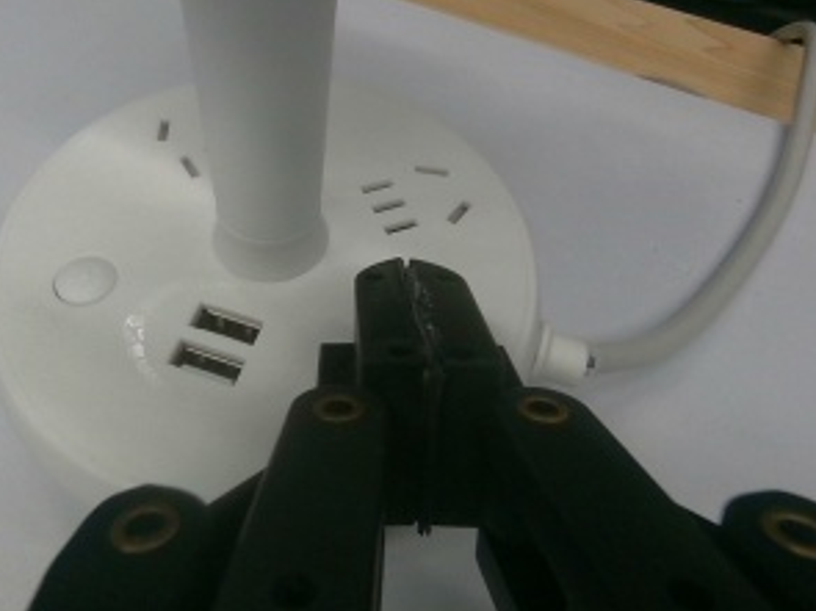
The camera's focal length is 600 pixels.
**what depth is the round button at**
12.0 centimeters

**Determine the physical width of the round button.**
1.2 centimeters

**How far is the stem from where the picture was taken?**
9.0 centimeters

